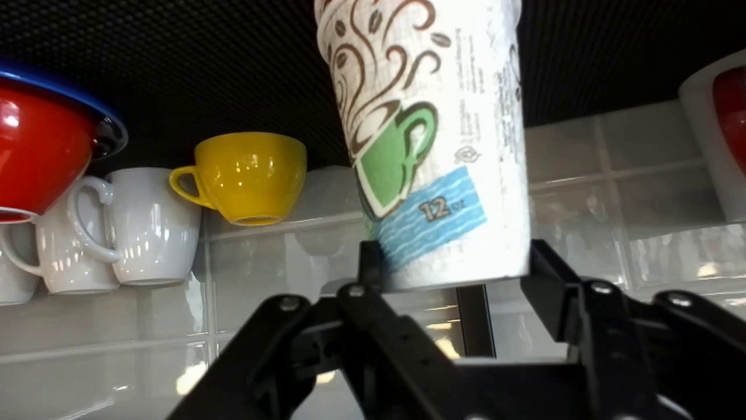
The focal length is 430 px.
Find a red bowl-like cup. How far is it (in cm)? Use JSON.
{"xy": [44, 135], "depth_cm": 21.3}
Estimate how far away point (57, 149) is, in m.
0.221
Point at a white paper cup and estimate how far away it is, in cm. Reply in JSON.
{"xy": [430, 145], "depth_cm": 14.1}
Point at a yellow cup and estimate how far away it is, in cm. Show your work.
Pixel: (253, 175)
Opposite edges: (168, 179), (305, 179)
Apparent size = 305 − 168 = 137 px
Actual size ≈ 11.5 cm
Distance = focal length × actual size ÷ apparent size = 430 × 11.5 ÷ 137 = 36.1 cm
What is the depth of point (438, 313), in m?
0.390
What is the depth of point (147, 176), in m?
0.382
